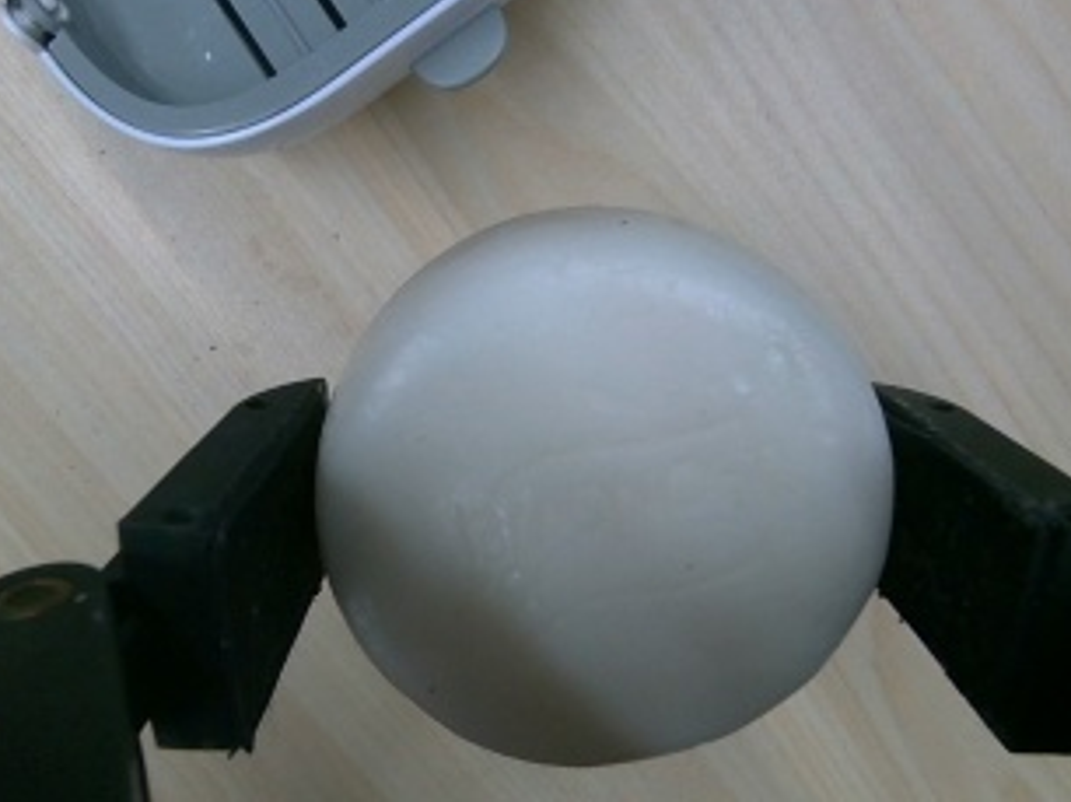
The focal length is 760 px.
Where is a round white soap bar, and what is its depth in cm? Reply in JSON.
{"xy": [603, 457], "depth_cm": 7.0}
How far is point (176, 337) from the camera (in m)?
0.194
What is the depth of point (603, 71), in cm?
18.3
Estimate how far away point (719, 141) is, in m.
0.186
